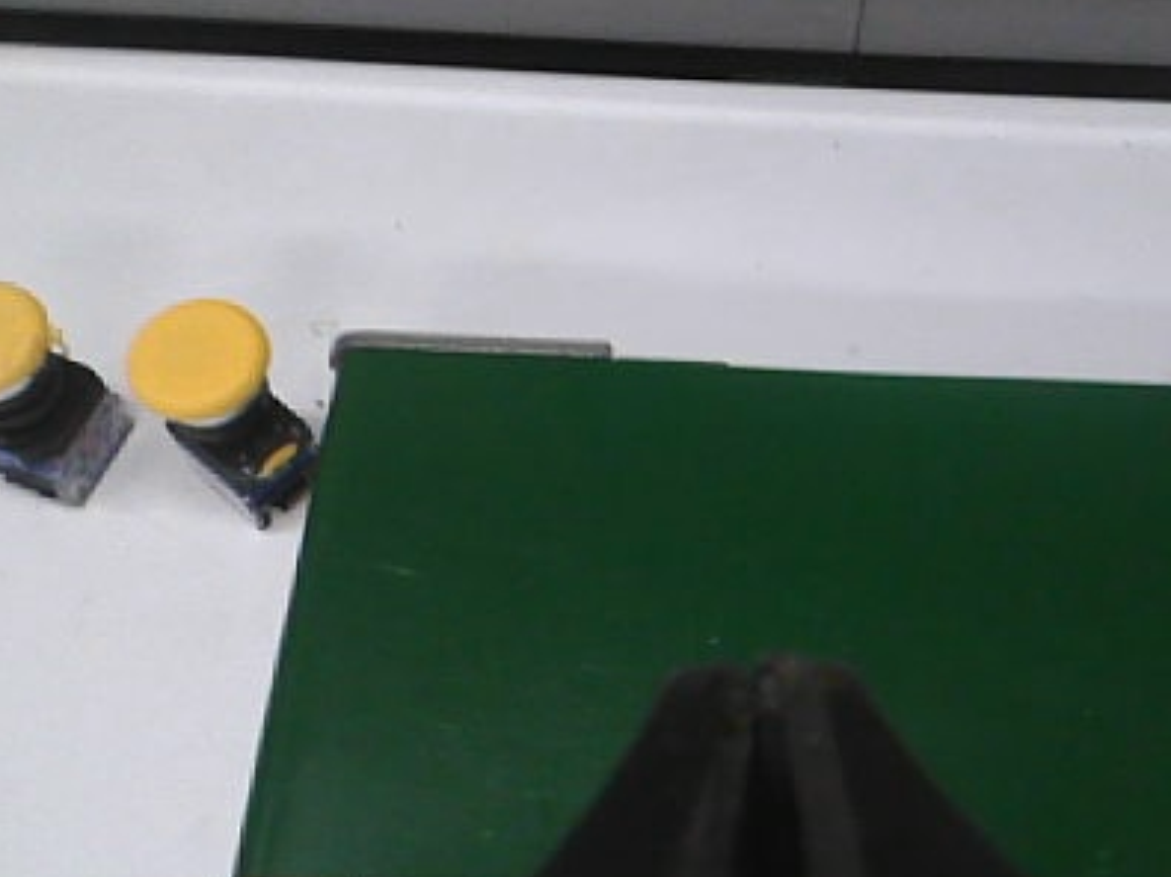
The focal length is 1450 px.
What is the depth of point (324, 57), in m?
0.546
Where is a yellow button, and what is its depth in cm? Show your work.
Position in the image: (197, 359)
Edge pixels: (128, 361), (268, 361)
Size in the image = 268 − 128 = 140 px
Physical size ≈ 3.7 cm
Distance from the camera = focal length × physical size / size in the image = 1450 × 3.7 / 140 = 38.3 cm
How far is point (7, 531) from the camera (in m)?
0.452
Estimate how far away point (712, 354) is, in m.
0.491
